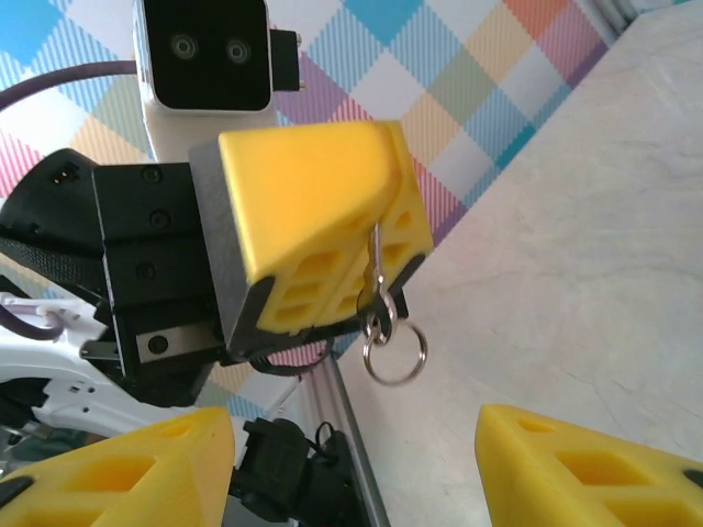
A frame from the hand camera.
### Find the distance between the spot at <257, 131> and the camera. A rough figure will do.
4in.

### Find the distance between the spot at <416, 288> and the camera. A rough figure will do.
26in.

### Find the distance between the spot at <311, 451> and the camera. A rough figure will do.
22in.

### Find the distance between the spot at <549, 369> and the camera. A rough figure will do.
16in.

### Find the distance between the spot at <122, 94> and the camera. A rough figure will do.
23in.

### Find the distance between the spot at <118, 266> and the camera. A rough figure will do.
5in.

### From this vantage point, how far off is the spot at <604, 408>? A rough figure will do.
13in.

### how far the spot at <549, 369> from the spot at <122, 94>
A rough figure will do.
24in.

